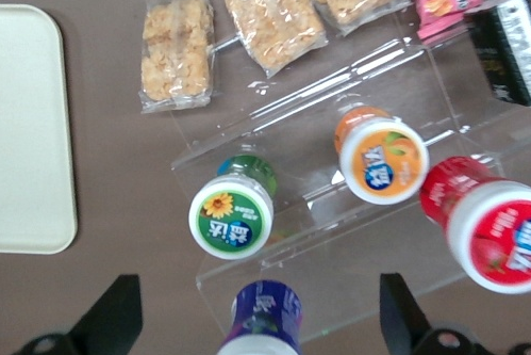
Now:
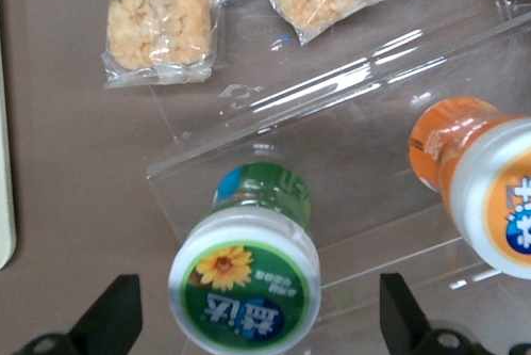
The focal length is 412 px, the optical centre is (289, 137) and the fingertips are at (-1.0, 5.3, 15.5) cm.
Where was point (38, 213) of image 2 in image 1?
[93, 206]
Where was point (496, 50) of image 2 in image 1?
[390, 75]
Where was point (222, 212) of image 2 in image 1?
[218, 178]
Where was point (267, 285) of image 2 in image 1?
[241, 214]
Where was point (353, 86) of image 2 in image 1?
[302, 103]
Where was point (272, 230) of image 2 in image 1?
[243, 184]
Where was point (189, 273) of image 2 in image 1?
[200, 209]
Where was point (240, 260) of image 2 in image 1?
[226, 201]
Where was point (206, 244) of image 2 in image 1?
[208, 193]
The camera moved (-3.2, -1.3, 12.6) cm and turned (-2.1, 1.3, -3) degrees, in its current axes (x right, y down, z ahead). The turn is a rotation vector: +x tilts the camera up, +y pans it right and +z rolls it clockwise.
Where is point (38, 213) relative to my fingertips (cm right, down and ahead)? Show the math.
In image 1: (93, 206)
Lens distortion: small
Corrected for the turn = (93, 206) rotated by (2.1, -1.3, 3) degrees = (79, 181)
Disparity in x = 79 - 38 = 41 px
Pixels from centre = 79 - 289 = -210 px
Depth = (focal length * move right - pixels from centre * move ahead) / disparity = (412 * (-3.2) - (-210) * 12.6) / 41 = (-1318.4 - (-2646)) / 41 = 1327.6 / 41 = 32.4 cm
Right of the camera: about -20.0 cm
Down from the camera: about 6.1 cm
Offset = (right, down, depth) - fingertips = (-20.0, 6.1, 32.4) - (-1.0, 5.3, 15.5) = (-19.0, 0.8, 16.9) cm
If I closed now, would that point be between the fingertips? no
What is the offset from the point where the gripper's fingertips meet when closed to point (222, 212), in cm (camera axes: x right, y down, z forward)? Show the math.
In image 1: (218, 178)
Lens distortion: small
Corrected for the turn = (218, 178) rotated by (2.1, -1.3, 3) degrees = (207, 159)
Disparity in y = 159 - 212 = -53 px
Pixels from centre = 159 - 137 = 22 px
Depth = (focal length * move down - pixels from centre * move ahead) / disparity = (412 * (-1.3) - 22 * 12.6) / (-53) = (-535.6 - 277.2) / (-53) = -812.8 / (-53) = 15.3 cm
Right of the camera = (x - centre x) * depth / focal length = (222 - 289) * 15.3 / 412 = -2.5 cm
Down from the camera = (y - centre y) * depth / focal length = (212 - 137) * 15.3 / 412 = 2.8 cm
Offset = (right, down, depth) - fingertips = (-2.5, 2.8, 15.3) - (-1.0, 5.3, 15.5) = (-1.5, -2.5, -0.2) cm
If I closed now, would that point be between the fingertips? no
